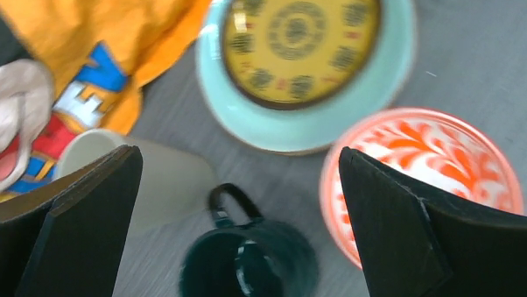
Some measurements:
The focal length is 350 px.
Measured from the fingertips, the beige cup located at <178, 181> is fifteen centimetres away.
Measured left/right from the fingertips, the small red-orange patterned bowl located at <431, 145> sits thirteen centimetres to the right.
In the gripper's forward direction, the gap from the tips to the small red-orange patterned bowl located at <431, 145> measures five centimetres.
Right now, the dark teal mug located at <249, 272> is twenty-one centimetres from the gripper tips.
